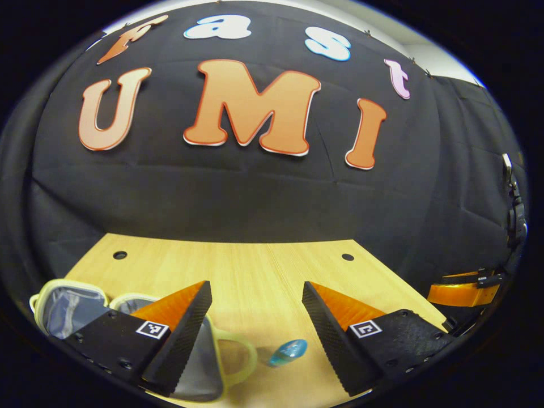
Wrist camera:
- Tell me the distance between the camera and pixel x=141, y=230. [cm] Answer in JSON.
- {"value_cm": 51.5}
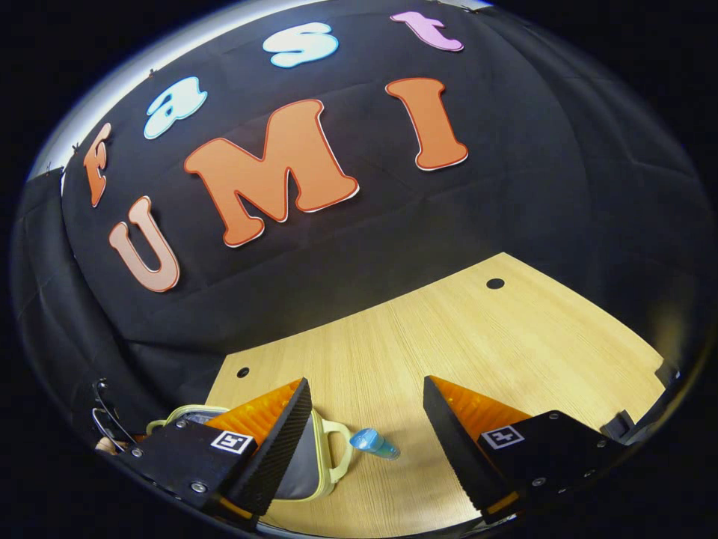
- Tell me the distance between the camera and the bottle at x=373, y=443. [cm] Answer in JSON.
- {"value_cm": 22.9}
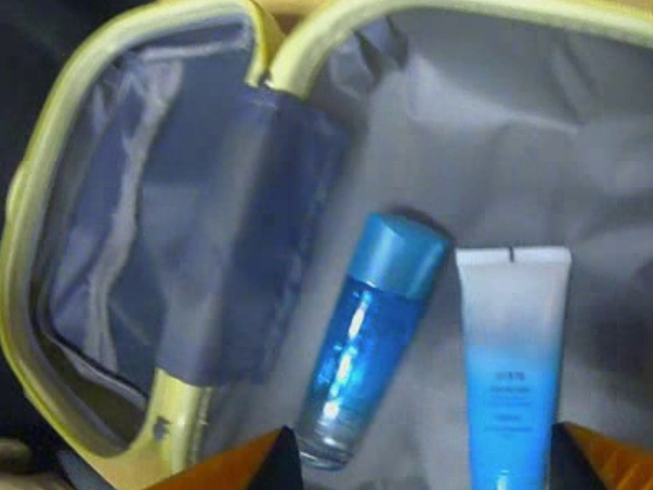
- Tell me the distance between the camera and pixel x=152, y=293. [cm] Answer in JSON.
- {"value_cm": 29.2}
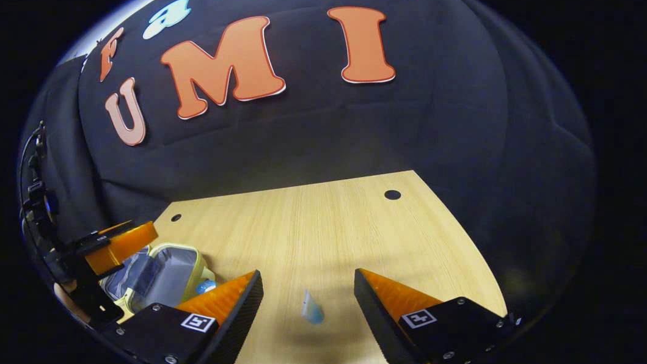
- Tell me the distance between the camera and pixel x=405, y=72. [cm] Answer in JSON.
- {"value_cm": 44.8}
